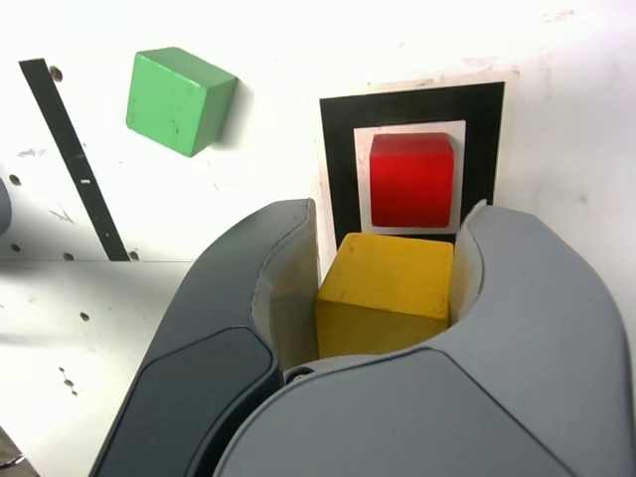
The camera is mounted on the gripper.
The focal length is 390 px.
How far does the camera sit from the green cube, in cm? 19.5
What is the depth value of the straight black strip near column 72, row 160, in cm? 27.3
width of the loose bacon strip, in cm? Not in view
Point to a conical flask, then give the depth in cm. Not in view
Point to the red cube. column 410, row 178
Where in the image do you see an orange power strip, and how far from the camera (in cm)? Not in frame
